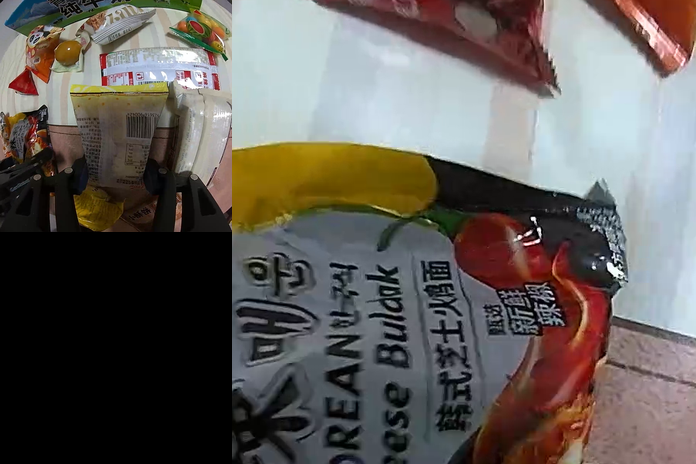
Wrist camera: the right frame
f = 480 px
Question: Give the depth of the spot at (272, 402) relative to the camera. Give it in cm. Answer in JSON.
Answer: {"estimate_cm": 7.4}

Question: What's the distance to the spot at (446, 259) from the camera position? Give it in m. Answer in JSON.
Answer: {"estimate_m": 0.104}

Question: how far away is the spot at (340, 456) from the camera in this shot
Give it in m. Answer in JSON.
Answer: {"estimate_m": 0.075}

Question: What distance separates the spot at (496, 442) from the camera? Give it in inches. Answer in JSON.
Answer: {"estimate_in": 3.3}

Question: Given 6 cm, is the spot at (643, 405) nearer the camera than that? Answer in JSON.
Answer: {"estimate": false}

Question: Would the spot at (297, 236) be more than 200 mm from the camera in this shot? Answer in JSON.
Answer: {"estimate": false}

